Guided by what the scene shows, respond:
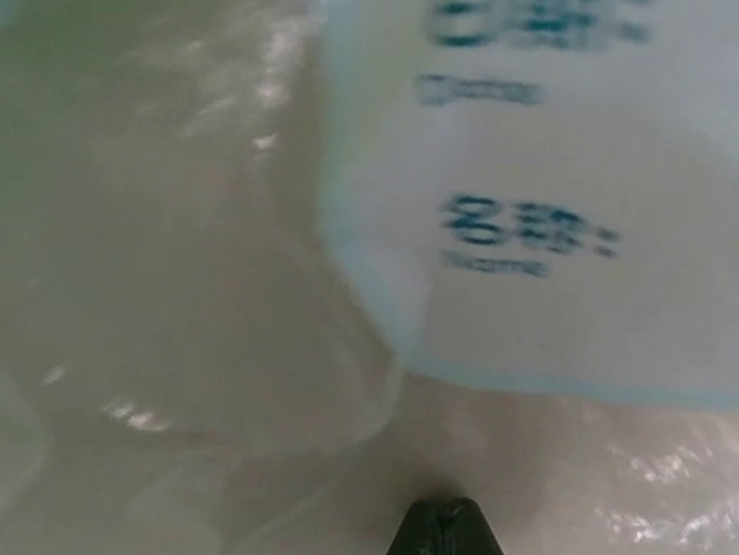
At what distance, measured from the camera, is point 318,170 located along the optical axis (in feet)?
0.268

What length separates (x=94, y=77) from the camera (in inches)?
3.18

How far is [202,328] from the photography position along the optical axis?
3.48 inches

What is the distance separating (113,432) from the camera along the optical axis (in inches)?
3.67

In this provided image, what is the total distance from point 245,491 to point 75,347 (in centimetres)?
2.9

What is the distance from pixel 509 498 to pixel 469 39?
6.0 centimetres

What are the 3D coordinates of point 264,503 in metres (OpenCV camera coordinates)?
(-0.014, 0.031, 0.094)

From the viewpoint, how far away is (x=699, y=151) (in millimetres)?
78

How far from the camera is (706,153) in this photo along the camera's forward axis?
78mm

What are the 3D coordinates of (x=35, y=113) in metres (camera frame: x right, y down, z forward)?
(-0.038, -0.019, 0.082)

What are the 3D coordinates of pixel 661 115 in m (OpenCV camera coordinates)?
(0.035, -0.019, 0.078)

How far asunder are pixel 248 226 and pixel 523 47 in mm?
39

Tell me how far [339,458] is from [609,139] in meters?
0.054

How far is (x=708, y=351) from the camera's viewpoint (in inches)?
3.34

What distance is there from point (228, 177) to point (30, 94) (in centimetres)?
2.4

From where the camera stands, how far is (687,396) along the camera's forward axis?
0.086 m

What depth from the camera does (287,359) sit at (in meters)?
0.089

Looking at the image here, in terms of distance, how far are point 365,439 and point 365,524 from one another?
1.3 cm
